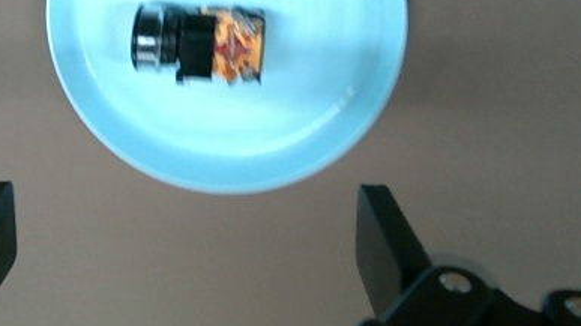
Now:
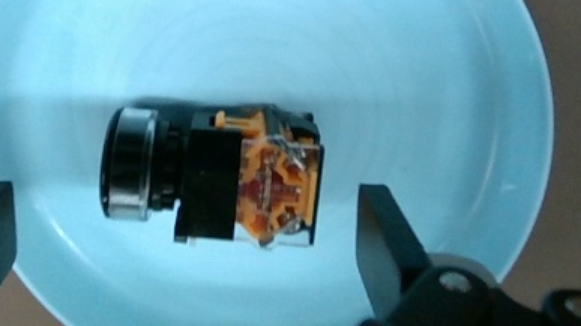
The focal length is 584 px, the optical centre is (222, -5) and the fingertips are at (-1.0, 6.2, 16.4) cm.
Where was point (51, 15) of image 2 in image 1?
out of view
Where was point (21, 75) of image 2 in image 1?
out of view
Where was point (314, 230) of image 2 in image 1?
[260, 73]
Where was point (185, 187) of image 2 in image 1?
[182, 49]
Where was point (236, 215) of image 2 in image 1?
[213, 65]
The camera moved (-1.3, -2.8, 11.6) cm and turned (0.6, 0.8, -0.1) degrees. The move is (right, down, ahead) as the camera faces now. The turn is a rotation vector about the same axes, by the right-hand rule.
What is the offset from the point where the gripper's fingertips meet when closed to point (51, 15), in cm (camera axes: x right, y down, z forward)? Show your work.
In image 1: out of view, so can't triangulate
Estimated depth ≈ 19.0 cm
Right of the camera = (x - centre x) * depth / focal length = (51 - 222) * 19.0 / 584 = -5.6 cm
Down from the camera = (y - centre y) * depth / focal length = (15 - (-5)) * 19.0 / 584 = 0.7 cm
Offset = (right, down, depth) - fingertips = (-5.6, 0.7, 19.0) - (-1.0, 6.2, 16.4) = (-4.6, -5.5, 2.6) cm
Is that point where the fingertips would close? no
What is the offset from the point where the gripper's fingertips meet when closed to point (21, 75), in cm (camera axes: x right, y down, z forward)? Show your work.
In image 1: out of view, so can't triangulate
Estimated depth ≈ 19.3 cm
Right of the camera = (x - centre x) * depth / focal length = (21 - 222) * 19.3 / 584 = -6.6 cm
Down from the camera = (y - centre y) * depth / focal length = (75 - (-5)) * 19.3 / 584 = 2.6 cm
Offset = (right, down, depth) - fingertips = (-6.6, 2.6, 19.3) - (-1.0, 6.2, 16.4) = (-5.6, -3.6, 2.9) cm
Is that point where the fingertips would close? no
